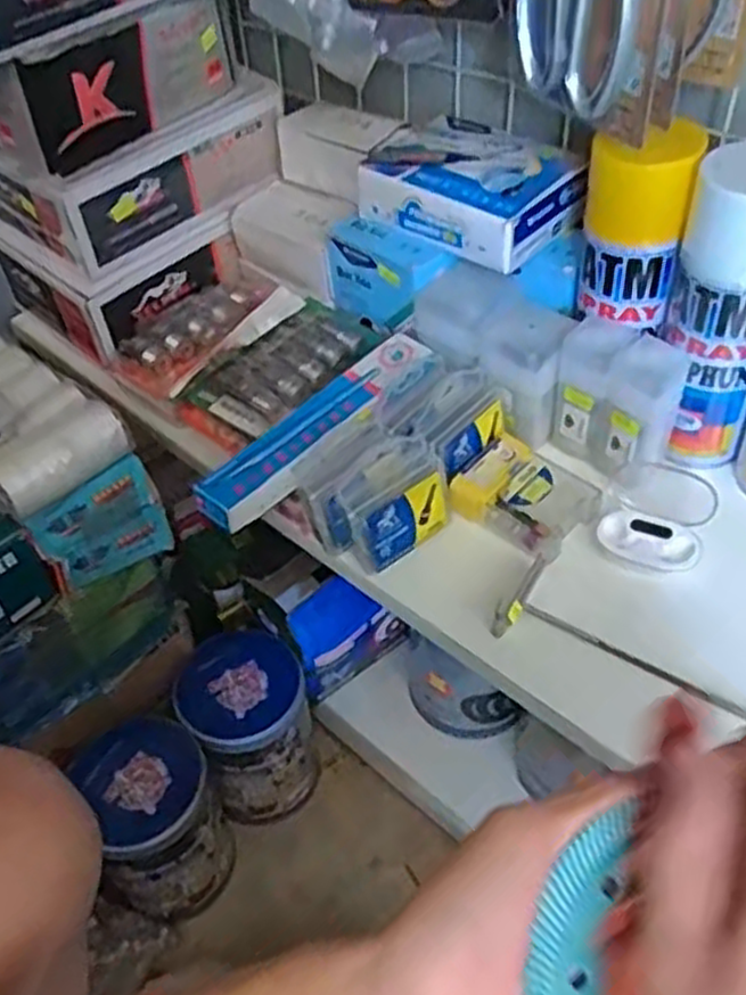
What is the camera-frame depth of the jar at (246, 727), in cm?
78.9
